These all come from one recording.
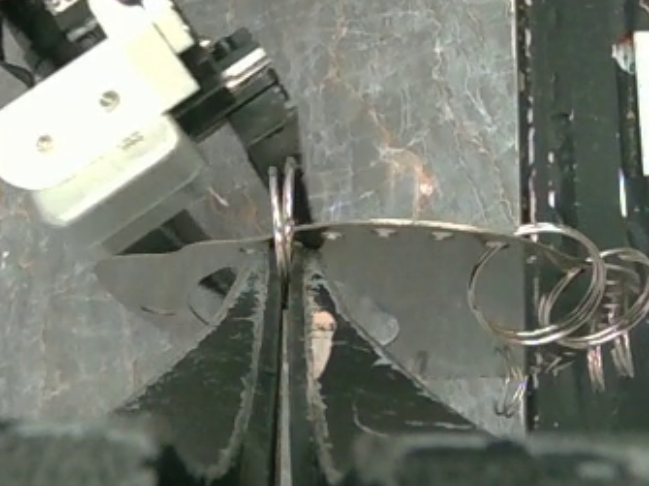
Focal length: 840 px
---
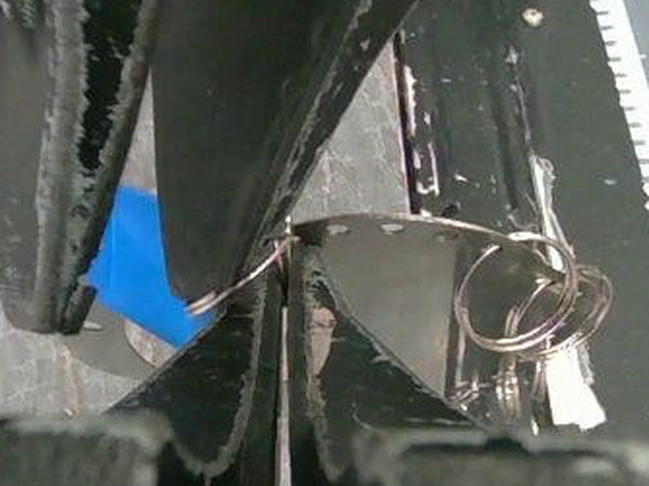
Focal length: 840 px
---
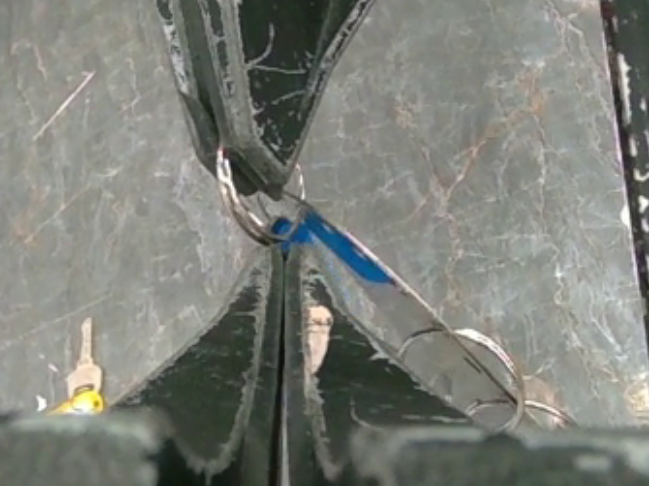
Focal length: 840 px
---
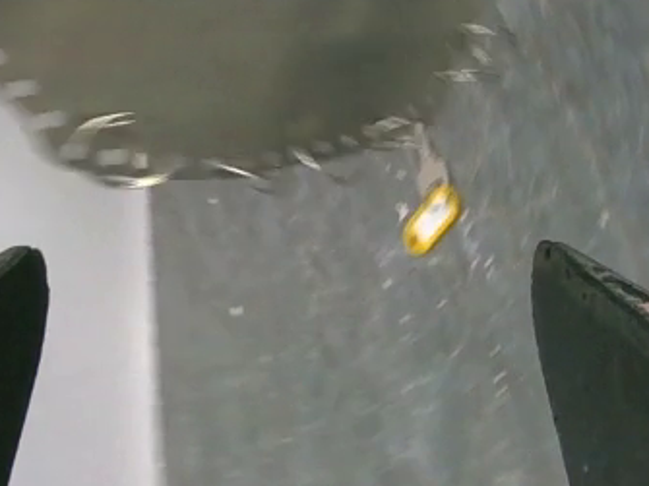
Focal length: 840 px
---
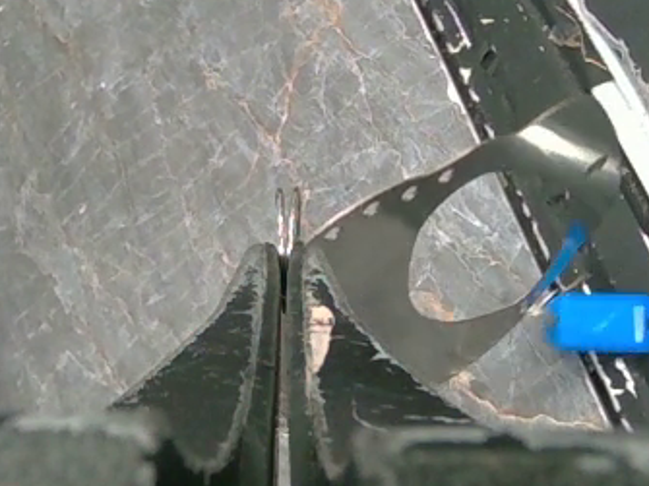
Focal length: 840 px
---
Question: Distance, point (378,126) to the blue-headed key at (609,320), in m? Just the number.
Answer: 0.145

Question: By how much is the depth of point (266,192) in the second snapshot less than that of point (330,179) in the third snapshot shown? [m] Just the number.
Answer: 0.407

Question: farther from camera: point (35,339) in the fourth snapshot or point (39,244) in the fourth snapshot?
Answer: point (39,244) in the fourth snapshot

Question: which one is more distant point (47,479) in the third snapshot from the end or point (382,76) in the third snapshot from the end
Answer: point (382,76) in the third snapshot from the end

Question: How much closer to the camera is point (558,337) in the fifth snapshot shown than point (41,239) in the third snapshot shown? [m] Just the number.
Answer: 0.236

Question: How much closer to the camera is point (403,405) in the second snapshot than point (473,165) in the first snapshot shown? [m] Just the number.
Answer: 0.308

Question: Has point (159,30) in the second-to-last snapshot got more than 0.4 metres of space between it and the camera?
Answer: nope

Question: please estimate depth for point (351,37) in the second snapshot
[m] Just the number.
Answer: 0.089

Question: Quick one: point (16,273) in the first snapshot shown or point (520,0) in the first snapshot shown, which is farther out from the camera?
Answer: point (16,273) in the first snapshot shown

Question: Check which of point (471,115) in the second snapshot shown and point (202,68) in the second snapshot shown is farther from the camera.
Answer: point (471,115) in the second snapshot shown

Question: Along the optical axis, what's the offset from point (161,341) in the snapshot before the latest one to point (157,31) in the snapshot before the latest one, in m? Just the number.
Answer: -0.568

